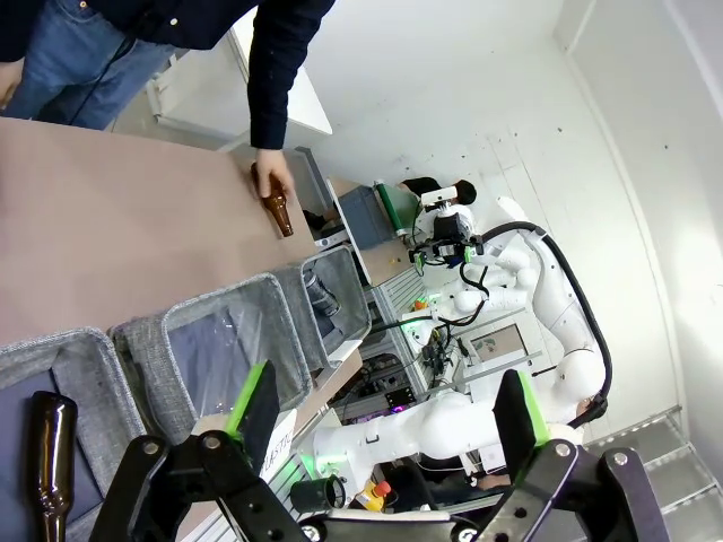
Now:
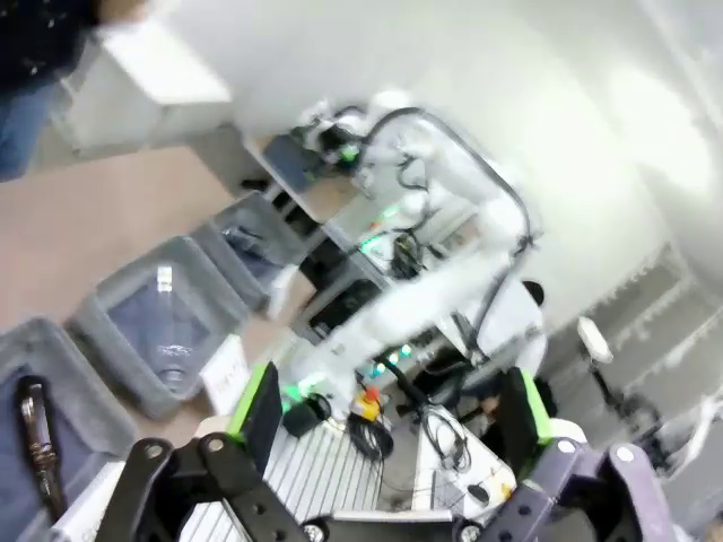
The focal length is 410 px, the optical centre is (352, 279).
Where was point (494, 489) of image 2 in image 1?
out of view
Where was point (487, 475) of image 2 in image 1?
out of view
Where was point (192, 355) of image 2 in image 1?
hidden
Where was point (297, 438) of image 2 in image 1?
hidden
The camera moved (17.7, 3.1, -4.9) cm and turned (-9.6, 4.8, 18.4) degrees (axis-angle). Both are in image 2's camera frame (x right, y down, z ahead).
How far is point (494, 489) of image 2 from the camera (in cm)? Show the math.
Match in image 1: out of view, so can't triangulate
Depth ≈ 121.4 cm
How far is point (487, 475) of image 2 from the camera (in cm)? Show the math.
Match in image 1: out of view, so can't triangulate
Depth ≈ 126.2 cm
